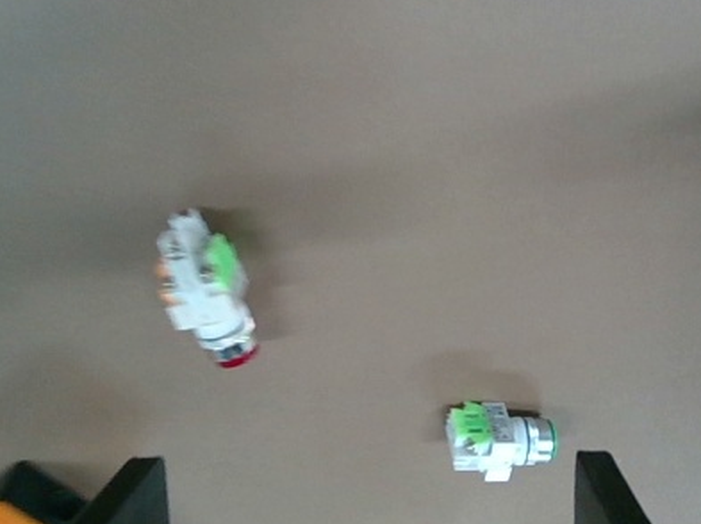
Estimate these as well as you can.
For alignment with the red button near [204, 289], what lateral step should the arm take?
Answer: 95mm to the left
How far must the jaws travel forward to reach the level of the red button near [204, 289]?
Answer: around 173mm
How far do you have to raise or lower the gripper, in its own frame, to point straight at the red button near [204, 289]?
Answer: 8mm up
